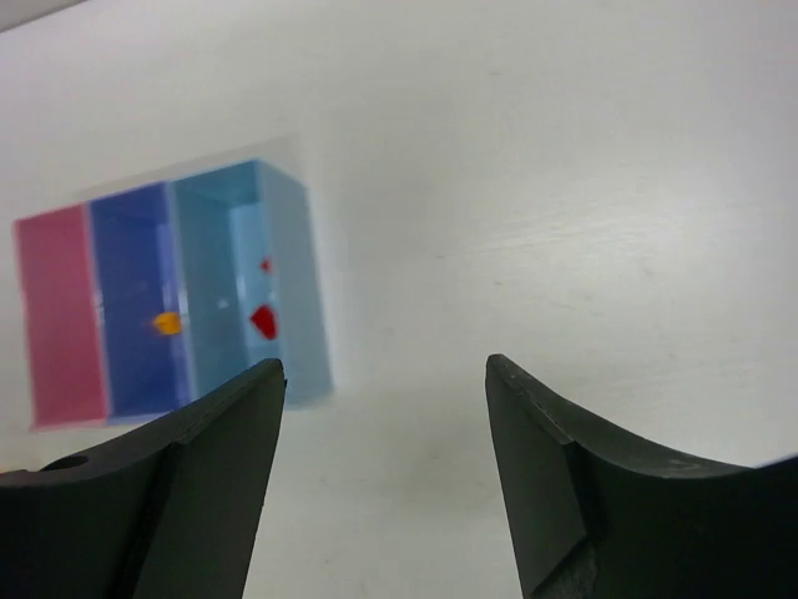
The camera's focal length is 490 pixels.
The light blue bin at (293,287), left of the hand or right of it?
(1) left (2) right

(1) left

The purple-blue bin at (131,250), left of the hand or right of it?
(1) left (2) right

(1) left

